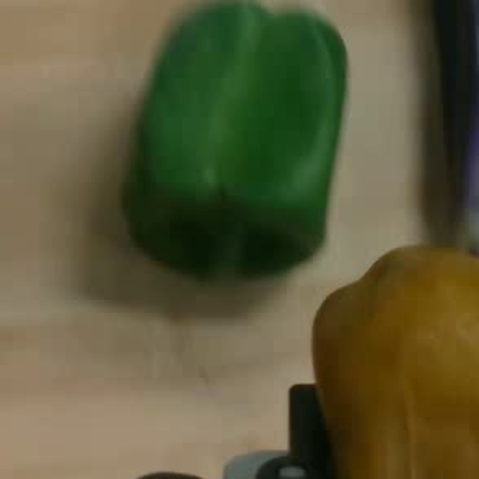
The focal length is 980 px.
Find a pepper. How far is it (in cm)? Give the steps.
Position in the image: (228, 183)
Endpoints: (214, 277), (255, 0)
Size in pixels = sqrt((255 - 214)^2 + (277 - 0)^2) = 280 px
Physical size: about 8.9 cm
Distance = focal length * physical size / size in pixels = 980 * 8.9 / 280 = 31.1 cm
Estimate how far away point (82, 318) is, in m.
0.324
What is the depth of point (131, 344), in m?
0.323
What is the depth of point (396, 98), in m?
0.350
